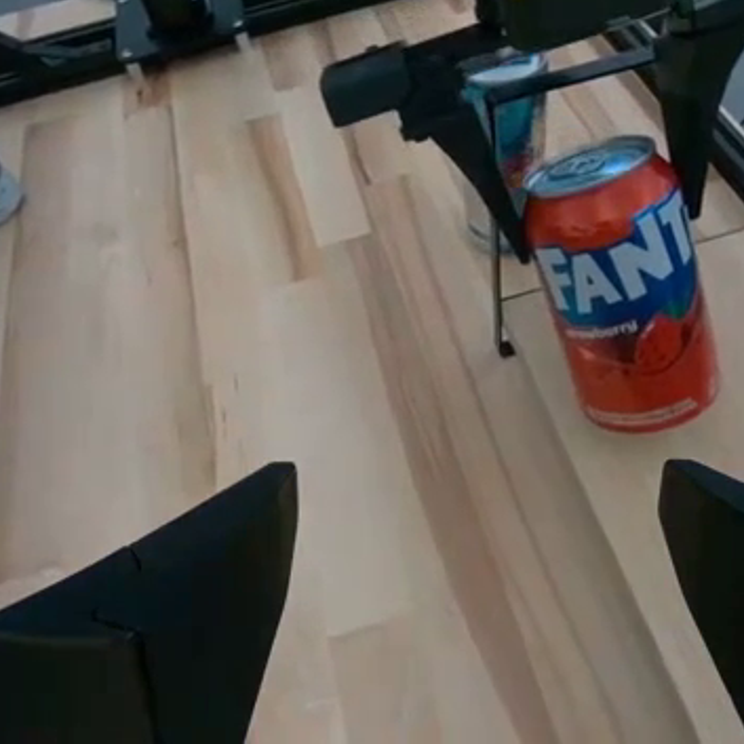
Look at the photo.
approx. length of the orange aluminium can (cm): 12.8
